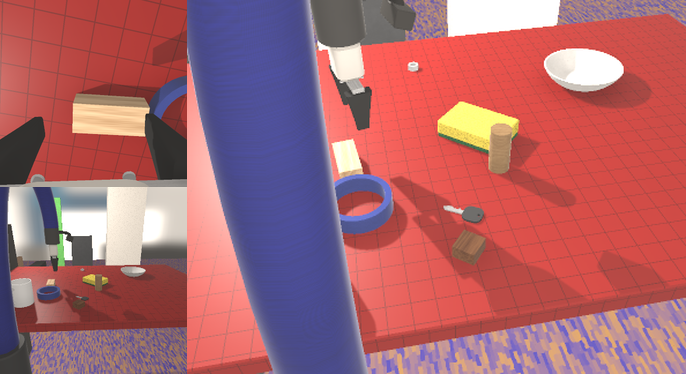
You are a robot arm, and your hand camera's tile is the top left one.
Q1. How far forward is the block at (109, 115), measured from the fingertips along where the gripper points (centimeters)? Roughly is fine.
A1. About 5 centimeters along the axis.

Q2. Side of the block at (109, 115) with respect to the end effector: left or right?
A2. Should be right.

